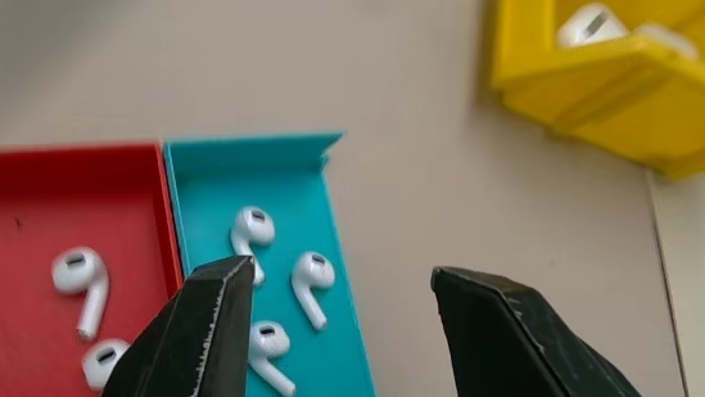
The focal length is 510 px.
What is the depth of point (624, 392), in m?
0.063
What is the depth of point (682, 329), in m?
0.287
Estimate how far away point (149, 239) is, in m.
0.198
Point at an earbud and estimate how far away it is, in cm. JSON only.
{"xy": [78, 271], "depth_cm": 17.5}
